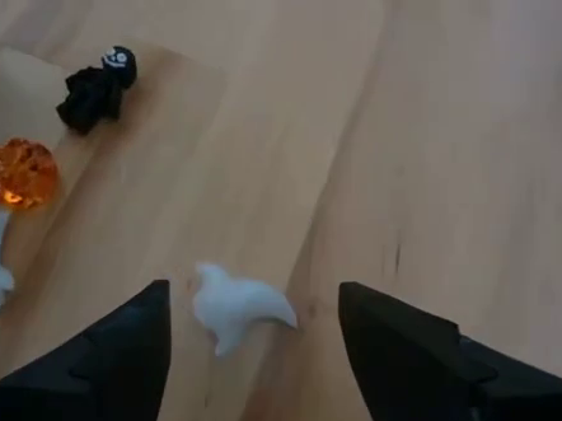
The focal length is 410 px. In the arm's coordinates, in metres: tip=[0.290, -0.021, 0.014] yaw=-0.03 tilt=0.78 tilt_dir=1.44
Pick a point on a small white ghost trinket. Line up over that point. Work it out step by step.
Small white ghost trinket: at (240, 307)
Spot straight below the gripper: (254, 321)
Error right in the picture ≈ -0.005 m
Error up in the picture ≈ 0.004 m
Picture right, in the arm's axes = (cos(yaw), sin(yaw)) = (cos(-0.03), sin(-0.03)) = (1.000, -0.030)
Picture up, in the arm's axes = (-sin(yaw), cos(yaw)) = (0.030, 1.000)
Move = error right * picture right + error up * picture up = -0.005 * (1.000, -0.030) + 0.004 * (0.030, 1.000) = (-0.005, 0.004) m
Target = tip + move = (0.290, -0.021) + (-0.005, 0.004) = (0.285, -0.017) m
Length of the move = sqrt((-0.005)^2 + 0.004^2) = 0.006 m
Already lined up (within 0.02 m)? 0.006 < 0.02, so yes
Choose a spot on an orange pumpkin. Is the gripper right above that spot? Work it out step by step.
Orange pumpkin: at (17, 174)
Spot straight below the gripper: (254, 321)
Error right in the picture ≈ -0.077 m
Error up in the picture ≈ 0.044 m
Picture right, in the arm's axes = (cos(yaw), sin(yaw)) = (cos(-0.03), sin(-0.03)) = (1.000, -0.030)
Picture up, in the arm's axes = (-sin(yaw), cos(yaw)) = (0.030, 1.000)
Move = error right * picture right + error up * picture up = -0.077 * (1.000, -0.030) + 0.044 * (0.030, 1.000) = (-0.076, 0.046) m
Target = tip + move = (0.290, -0.021) + (-0.076, 0.046) = (0.214, 0.025) m
Length of the move = sqrt((-0.076)^2 + 0.046^2) = 0.089 m
Lined up (within 0.02 m)? 0.089 >= 0.02, so no
